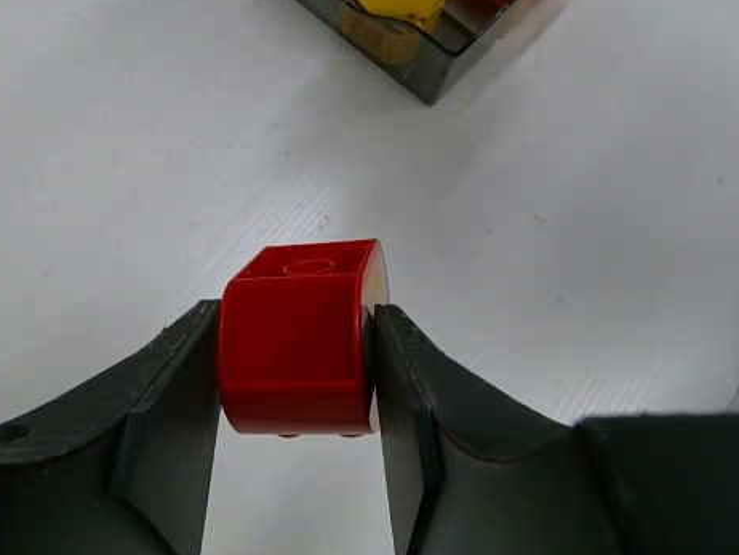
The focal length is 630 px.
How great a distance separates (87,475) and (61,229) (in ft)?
1.134

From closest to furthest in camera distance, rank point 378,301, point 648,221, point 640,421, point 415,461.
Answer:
point 640,421 → point 415,461 → point 378,301 → point 648,221

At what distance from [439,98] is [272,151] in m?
0.119

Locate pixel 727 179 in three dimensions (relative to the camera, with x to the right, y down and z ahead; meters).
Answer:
(0.242, -0.067, 0.439)

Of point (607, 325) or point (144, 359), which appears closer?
point (144, 359)

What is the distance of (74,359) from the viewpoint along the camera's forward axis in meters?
0.345

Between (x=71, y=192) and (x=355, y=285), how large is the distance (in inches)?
11.83

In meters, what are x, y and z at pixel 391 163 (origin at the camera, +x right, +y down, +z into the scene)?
(0.014, -0.074, 0.408)

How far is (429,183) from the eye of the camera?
40.8 centimetres

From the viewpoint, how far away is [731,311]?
412 mm

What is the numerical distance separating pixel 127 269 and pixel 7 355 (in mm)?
81

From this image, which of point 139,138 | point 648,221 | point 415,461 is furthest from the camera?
point 648,221

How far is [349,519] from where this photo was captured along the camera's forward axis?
0.344 m

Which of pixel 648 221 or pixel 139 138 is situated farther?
pixel 648 221

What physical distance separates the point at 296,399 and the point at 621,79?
40.9cm

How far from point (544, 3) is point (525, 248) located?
195mm

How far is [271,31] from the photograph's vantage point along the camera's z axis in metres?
0.423

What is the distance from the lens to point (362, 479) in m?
0.351

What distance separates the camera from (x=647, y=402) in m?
0.387

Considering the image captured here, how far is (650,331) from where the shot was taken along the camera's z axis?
400 millimetres

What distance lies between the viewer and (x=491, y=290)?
393 millimetres

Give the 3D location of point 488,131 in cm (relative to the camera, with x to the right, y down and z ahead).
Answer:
(8.0, -9.8, 42.4)

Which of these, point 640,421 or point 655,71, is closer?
point 640,421
